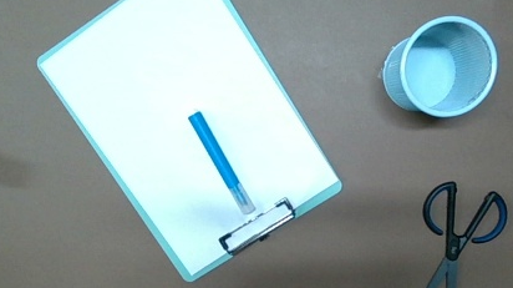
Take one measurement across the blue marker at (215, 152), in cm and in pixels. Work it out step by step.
True size ≈ 12.8 cm
Edge pixels: (193, 113), (249, 212)
Apparent size = √((249 − 193)² + (212 − 113)²) = 114 px
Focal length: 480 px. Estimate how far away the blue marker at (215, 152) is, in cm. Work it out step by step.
Depth = focal length × true size / apparent size = 480 × 12.8 / 114 = 53.9 cm
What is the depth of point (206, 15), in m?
0.530
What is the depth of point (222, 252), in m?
0.578
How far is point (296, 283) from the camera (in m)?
0.586
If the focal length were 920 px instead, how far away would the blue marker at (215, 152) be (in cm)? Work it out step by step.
Depth = focal length × true size / apparent size = 920 × 12.8 / 114 = 103.3 cm
